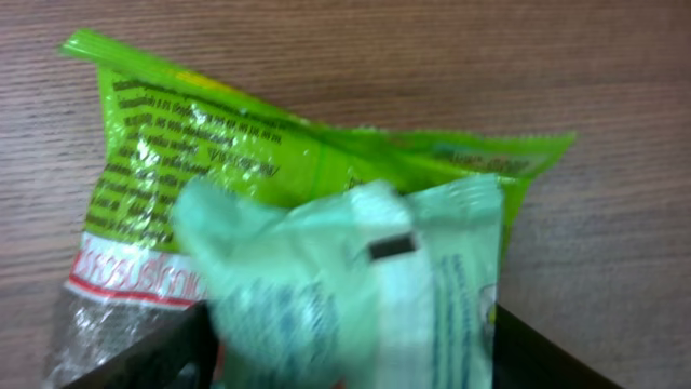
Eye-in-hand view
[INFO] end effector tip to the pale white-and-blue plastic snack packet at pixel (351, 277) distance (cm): 3
